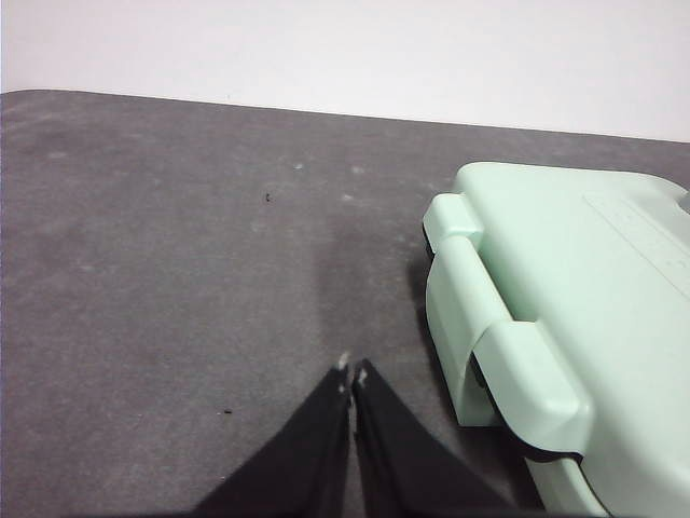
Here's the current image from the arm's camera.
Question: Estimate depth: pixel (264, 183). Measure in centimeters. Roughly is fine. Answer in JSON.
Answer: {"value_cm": 47}

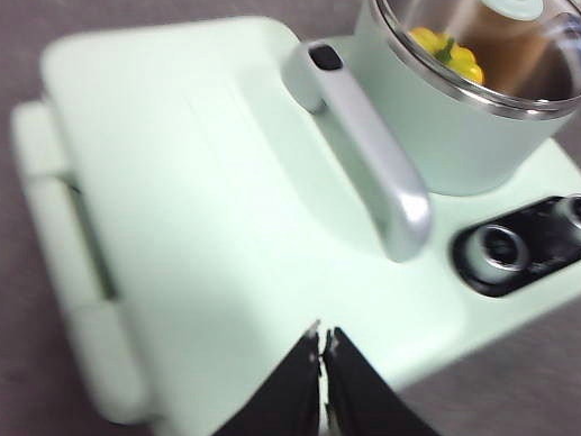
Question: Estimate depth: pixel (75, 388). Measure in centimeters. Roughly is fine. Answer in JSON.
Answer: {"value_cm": 30}

